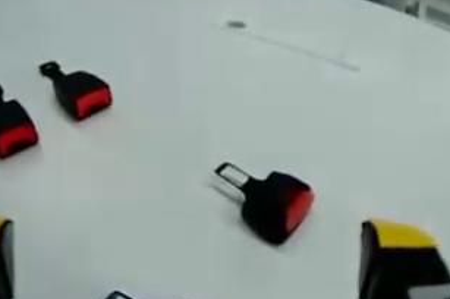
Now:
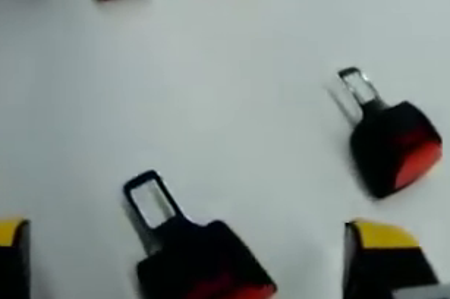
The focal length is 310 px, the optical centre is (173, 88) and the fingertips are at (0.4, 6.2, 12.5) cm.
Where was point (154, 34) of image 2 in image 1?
[59, 183]
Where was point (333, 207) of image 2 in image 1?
[249, 263]
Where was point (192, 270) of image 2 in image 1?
out of view
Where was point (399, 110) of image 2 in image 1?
[271, 180]
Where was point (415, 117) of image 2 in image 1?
[284, 180]
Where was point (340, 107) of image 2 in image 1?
[225, 195]
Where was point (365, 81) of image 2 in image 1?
[237, 169]
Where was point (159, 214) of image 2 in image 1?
out of view
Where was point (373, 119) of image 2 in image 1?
[253, 194]
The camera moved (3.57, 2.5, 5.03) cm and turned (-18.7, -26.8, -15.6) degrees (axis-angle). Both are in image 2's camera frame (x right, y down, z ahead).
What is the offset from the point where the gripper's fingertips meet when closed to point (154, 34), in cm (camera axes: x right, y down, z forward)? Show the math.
Same point in image 1: (59, 183)
Lens distortion: too large to triangulate
Depth by eye ≈ 24.6 cm
Right of the camera = (x − centre x) × depth ÷ focal length = (154 − 173) × 24.6 ÷ 310 = -1.5 cm
Down from the camera = (y − centre y) × depth ÷ focal length = (34 − 88) × 24.6 ÷ 310 = -4.3 cm
Offset = (right, down, depth) − fingertips = (-1.5, -4.3, 24.6) − (0.4, 6.2, 12.5) = (-1.9, -10.5, 12.1) cm
Would closing now pinch that exact spot? no
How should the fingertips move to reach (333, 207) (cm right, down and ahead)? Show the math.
Same point in image 1: (249, 263)
Lens distortion: too large to triangulate
Depth by eye ≈ 14.5 cm
Right of the camera ≈ 8.8 cm
Down from the camera ≈ 6.5 cm
Offset = (right, down, depth) − fingertips = (8.8, 6.5, 14.5) − (0.4, 6.2, 12.5) = (8.4, 0.3, 2.0) cm
Would closing now pinch that exact spot? no
